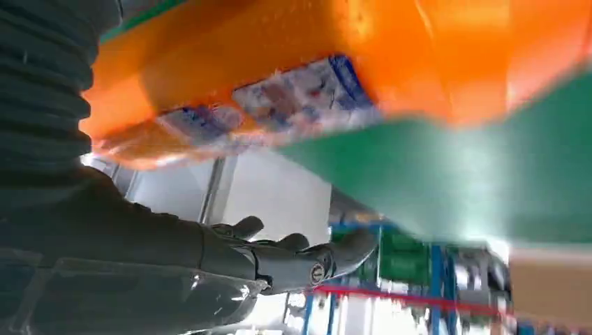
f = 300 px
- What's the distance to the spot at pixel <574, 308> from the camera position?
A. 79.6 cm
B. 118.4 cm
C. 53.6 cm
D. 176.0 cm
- C. 53.6 cm
